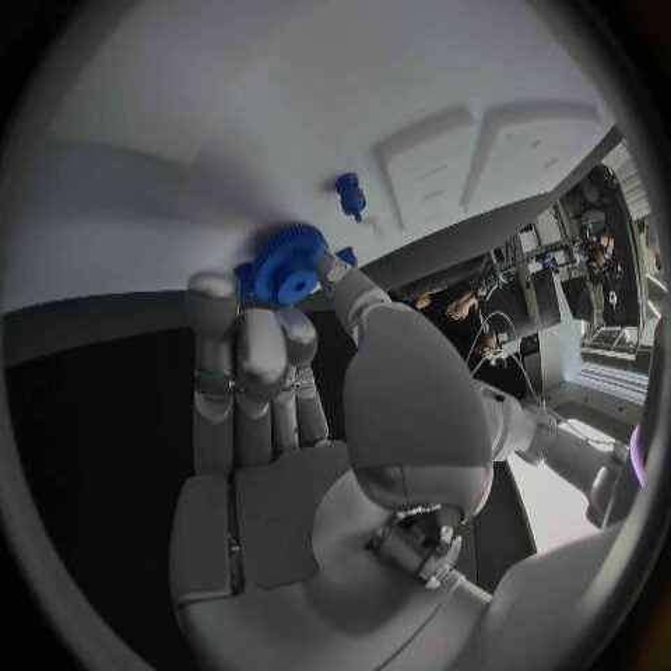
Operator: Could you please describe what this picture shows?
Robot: A grey and white robotic hand is holding a blue toothed gear near a pale surface with another small blue part on it, while a cluttered workspace is visible to the right.
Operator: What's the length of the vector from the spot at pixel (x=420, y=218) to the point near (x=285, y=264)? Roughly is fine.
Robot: I get 12 centimeters.
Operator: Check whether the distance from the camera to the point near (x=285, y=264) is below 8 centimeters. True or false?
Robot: false
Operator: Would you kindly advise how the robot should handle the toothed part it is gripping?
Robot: It should hold the part gently but securely, without pressing hard enough to damage the teeth.
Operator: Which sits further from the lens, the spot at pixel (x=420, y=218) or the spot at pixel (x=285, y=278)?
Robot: The spot at pixel (x=420, y=218) is the more distant one.
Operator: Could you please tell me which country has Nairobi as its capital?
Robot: Nairobi is the capital of Kenya.
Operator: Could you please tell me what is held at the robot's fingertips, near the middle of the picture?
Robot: It is a blue gear with teeth around its rim.
